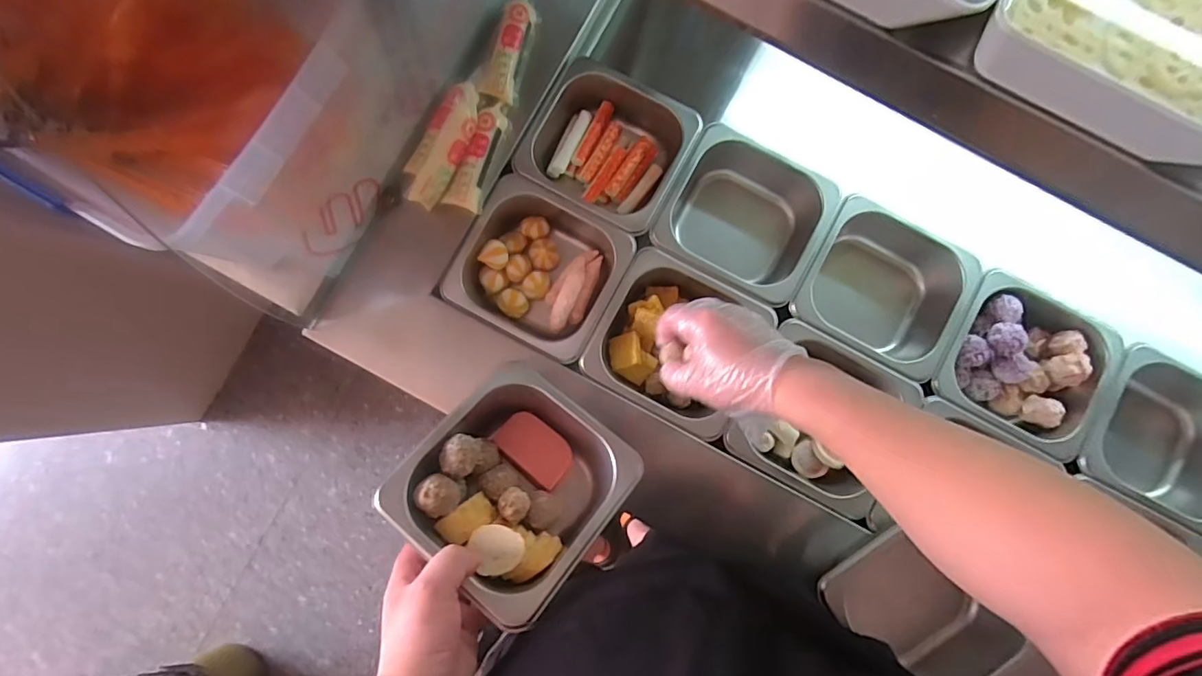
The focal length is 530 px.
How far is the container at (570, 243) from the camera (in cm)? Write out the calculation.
Edge pixels: (469, 231), (607, 306)
Actual span: about 18.2 cm
Span in pixels = sqrt((607 - 469)^2 + (306 - 231)^2) = 157 px
Depth = focal length * actual span / span in pixels = 530 * 18.2 / 157 = 61.4 cm
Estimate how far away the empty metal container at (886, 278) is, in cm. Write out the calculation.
Edge pixels: (818, 250), (960, 325)
Actual span: about 19.2 cm
Span in pixels = sqrt((960 - 818)^2 + (325 - 250)^2) = 161 px
Depth = focal length * actual span / span in pixels = 530 * 19.2 / 161 = 63.2 cm
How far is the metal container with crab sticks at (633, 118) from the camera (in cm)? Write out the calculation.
Edge pixels: (539, 118), (670, 192)
Actual span: about 17.9 cm
Span in pixels = sqrt((670 - 539)^2 + (192 - 118)^2) = 150 px
Depth = focal length * actual span / span in pixels = 530 * 17.9 / 150 = 63.2 cm
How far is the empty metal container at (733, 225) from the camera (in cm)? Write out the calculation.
Edge pixels: (681, 174), (819, 246)
Actual span: about 19.0 cm
Span in pixels = sqrt((819 - 681)^2 + (246 - 174)^2) = 156 px
Depth = focal length * actual span / span in pixels = 530 * 19.0 / 156 = 64.6 cm
